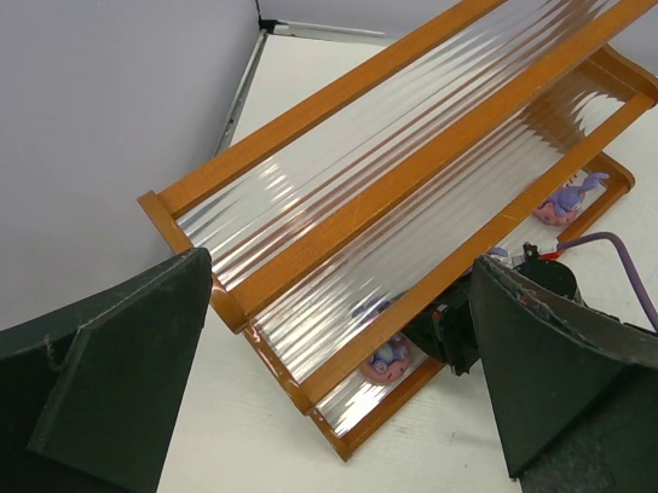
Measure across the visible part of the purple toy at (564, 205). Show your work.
Actual size: about 8.6 cm
Endpoints: (547, 223), (596, 173)
Apparent size = sqrt((596 - 547)^2 + (223 - 173)^2) = 70 px
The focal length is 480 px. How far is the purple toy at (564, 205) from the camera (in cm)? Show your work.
Distance = focal length * actual size / apparent size = 480 * 8.6 / 70 = 59.0 cm
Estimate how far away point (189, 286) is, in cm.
13.1
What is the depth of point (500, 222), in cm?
44.1
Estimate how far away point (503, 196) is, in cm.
62.4
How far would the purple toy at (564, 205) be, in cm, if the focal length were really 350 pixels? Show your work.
Distance = focal length * actual size / apparent size = 350 * 8.6 / 70 = 43.0 cm
